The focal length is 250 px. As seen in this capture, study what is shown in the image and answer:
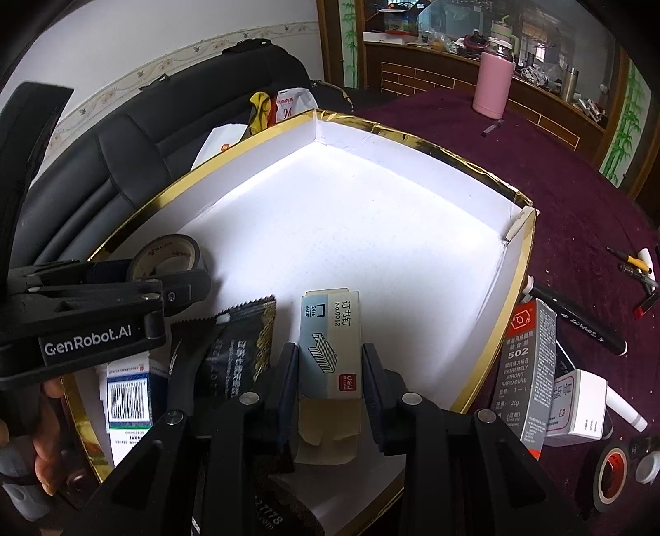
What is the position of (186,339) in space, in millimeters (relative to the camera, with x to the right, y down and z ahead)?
(-76, 30, 120)

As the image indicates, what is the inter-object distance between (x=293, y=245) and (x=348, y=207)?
0.054 metres

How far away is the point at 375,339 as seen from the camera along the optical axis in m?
0.135

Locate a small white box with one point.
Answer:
(578, 404)

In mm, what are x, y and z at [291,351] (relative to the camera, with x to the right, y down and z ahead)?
(-16, 30, 110)

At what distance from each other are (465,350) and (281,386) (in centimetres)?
10.3

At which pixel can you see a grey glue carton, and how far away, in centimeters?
(528, 367), 9.2 centimeters

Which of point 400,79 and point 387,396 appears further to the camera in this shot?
point 400,79

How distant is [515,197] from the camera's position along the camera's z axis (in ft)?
0.474

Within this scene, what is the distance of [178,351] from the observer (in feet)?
0.374

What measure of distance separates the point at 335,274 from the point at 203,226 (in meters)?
0.119

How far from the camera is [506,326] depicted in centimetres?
9.4

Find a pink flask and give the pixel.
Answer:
(493,83)

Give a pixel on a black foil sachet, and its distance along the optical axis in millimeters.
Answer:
(235, 351), 109 millimeters

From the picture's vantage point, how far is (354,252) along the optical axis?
6.55 inches

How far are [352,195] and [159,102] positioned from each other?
0.992 m

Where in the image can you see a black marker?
[578,318]

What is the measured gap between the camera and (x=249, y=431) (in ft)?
0.217

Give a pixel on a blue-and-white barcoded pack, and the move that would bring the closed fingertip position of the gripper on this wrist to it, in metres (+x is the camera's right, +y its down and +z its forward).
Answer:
(128, 392), offset (-0.099, 0.017, -0.041)

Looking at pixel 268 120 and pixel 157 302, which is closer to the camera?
pixel 157 302

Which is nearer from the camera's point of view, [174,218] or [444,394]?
[444,394]

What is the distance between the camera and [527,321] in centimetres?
10.8

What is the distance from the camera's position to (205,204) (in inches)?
7.70
